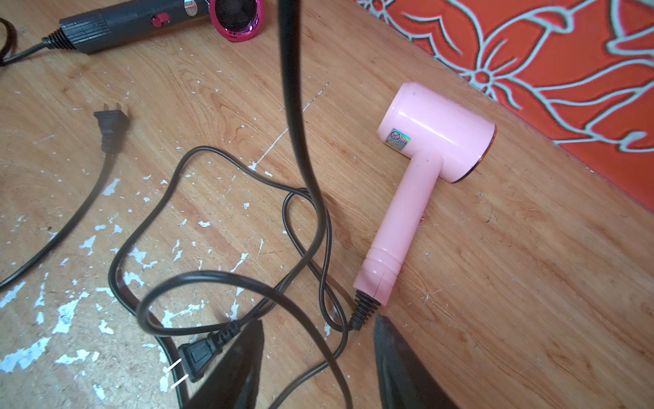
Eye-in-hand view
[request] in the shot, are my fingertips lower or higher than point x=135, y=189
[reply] Lower
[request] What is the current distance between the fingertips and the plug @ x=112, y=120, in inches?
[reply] About 12.0 in
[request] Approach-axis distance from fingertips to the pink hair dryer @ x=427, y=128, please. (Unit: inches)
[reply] About 7.8 in
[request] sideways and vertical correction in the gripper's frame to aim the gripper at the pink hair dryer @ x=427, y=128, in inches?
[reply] Right 4.6 in, up 1.6 in
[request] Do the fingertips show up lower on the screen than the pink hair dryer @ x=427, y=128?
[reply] Yes
